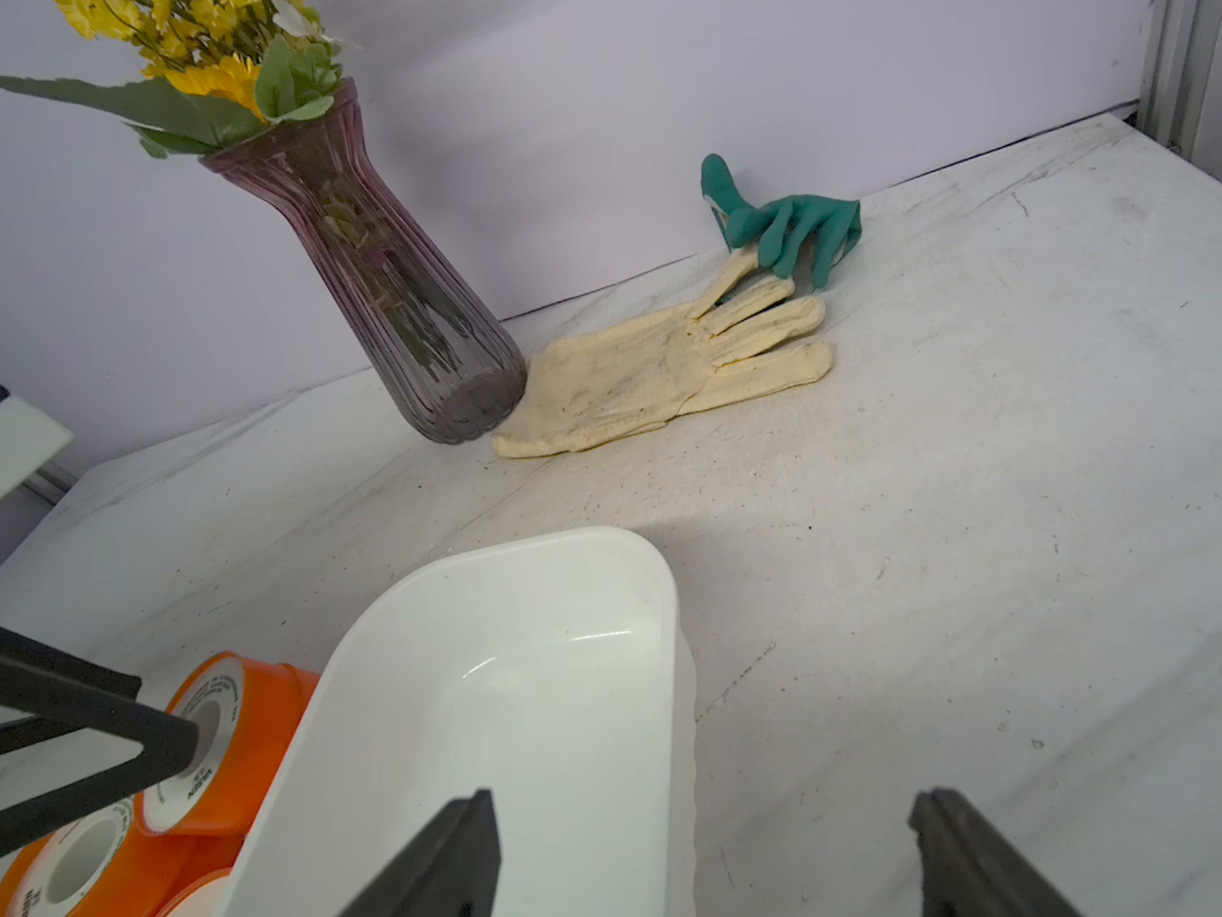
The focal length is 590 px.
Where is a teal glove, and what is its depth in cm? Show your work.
Location: (796, 216)
Endpoints: (708, 202), (849, 249)
Apparent size = sqrt((849 - 708)**2 + (249 - 202)**2) = 149 px
Real size ~ 11.8 cm
Distance from the camera = focal length * real size / apparent size = 590 * 11.8 / 149 = 46.7 cm
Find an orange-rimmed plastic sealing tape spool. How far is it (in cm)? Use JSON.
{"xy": [86, 885], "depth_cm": 24.9}
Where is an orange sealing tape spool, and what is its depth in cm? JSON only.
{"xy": [237, 696], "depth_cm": 25.9}
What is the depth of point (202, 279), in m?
0.549
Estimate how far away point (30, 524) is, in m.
0.681
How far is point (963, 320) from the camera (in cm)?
37.5
